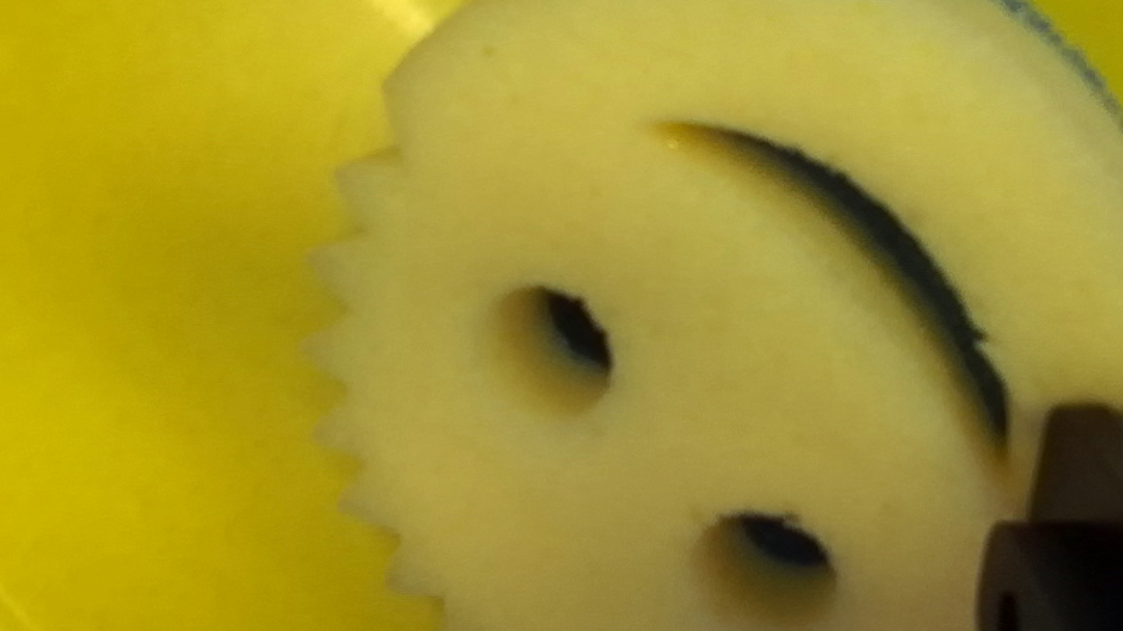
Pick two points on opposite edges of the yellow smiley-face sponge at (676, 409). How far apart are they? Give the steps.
True size ≈ 9.8 cm
Endpoints: (443, 625), (1068, 49)
Apparent size = √((1068 − 443)² + (625 − 49)²) = 850 px
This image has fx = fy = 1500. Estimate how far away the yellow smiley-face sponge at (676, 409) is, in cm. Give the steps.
Depth = focal length × true size ÷ apparent size = 1500 × 9.8 ÷ 850 = 17.3 cm
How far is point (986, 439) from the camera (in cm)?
15.5
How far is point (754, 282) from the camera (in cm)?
15.2
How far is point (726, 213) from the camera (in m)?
0.149
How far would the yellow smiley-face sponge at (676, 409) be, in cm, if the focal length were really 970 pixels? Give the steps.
Depth = focal length × true size ÷ apparent size = 970 × 9.8 ÷ 850 = 11.2 cm
